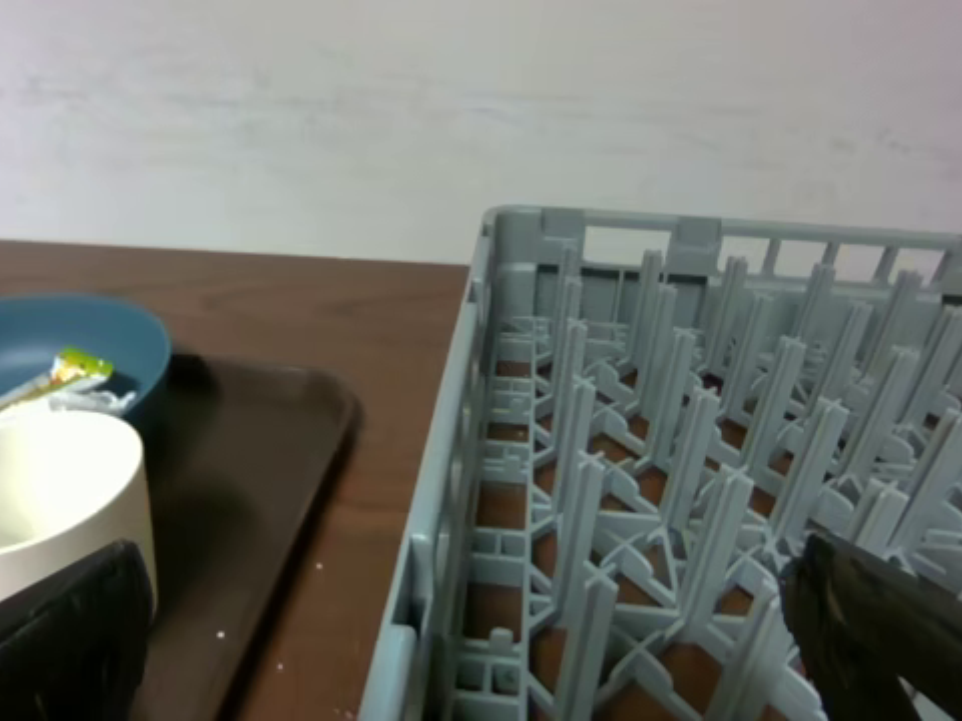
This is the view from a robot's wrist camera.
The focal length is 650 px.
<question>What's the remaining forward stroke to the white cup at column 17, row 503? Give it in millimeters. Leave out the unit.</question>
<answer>132</answer>
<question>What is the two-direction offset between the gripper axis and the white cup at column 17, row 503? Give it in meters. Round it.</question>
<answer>left 0.17 / down 0.09</answer>
